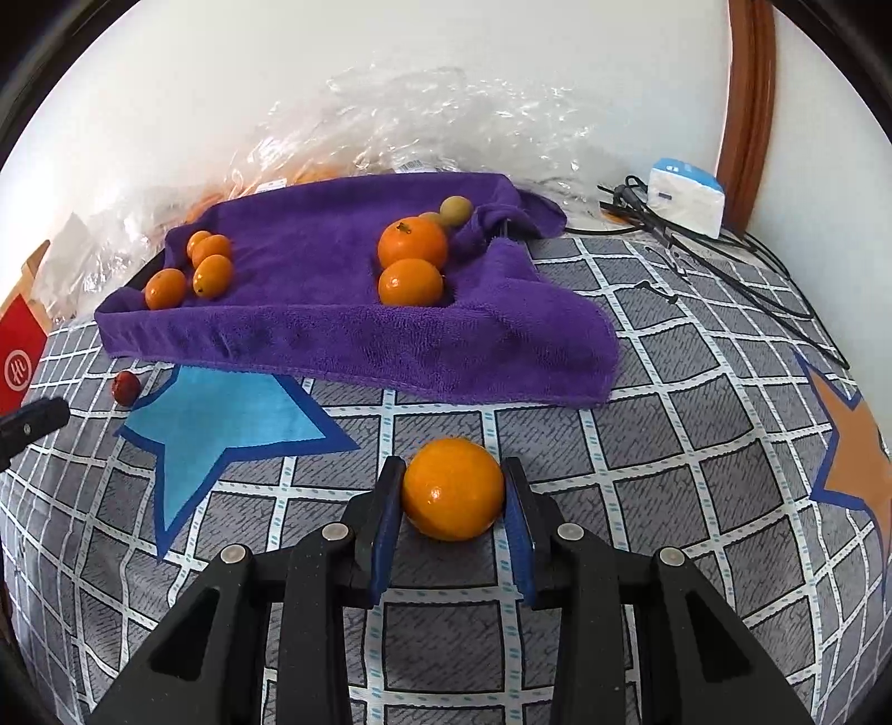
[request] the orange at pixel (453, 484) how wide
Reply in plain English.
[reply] The orange at pixel (453, 484) measures 3.2 centimetres across.
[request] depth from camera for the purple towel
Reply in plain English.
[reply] From where the picture was taken, the purple towel is about 13.7 centimetres away.
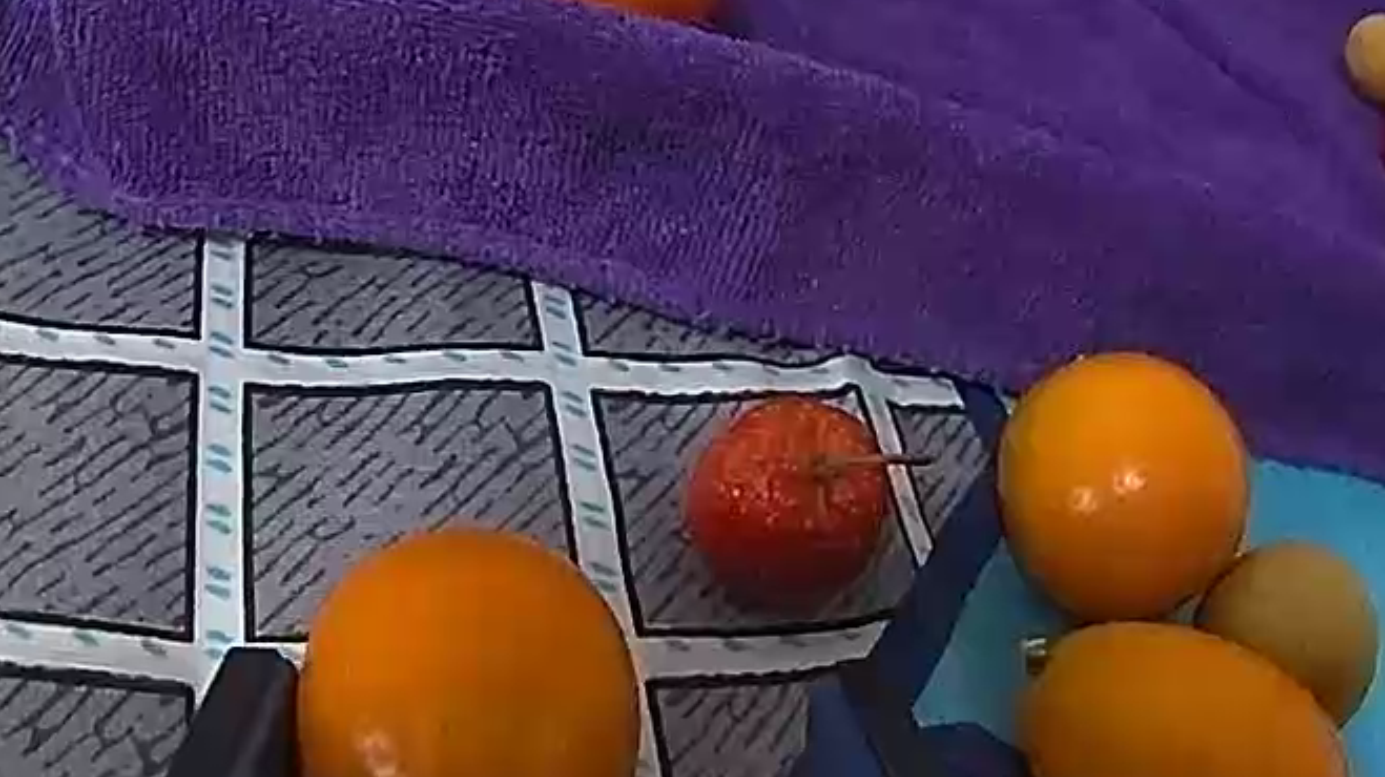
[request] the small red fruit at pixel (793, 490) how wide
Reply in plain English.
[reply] The small red fruit at pixel (793, 490) measures 2.3 centimetres across.
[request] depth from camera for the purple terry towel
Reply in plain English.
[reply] From where the picture was taken, the purple terry towel is about 15.3 centimetres away.
